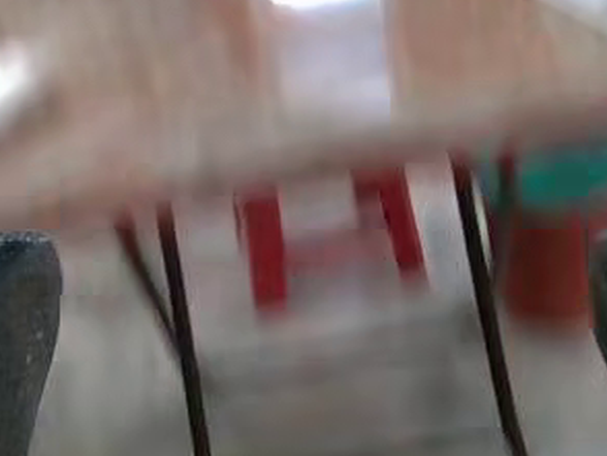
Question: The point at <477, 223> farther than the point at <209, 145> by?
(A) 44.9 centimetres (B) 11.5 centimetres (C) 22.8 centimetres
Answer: (A) 44.9 centimetres

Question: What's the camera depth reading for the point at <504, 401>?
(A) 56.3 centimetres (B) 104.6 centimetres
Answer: (B) 104.6 centimetres

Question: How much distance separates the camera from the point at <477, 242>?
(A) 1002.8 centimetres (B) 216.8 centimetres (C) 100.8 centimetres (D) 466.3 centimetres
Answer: (C) 100.8 centimetres

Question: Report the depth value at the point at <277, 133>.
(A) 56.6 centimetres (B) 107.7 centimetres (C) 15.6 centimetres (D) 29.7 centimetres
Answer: (A) 56.6 centimetres

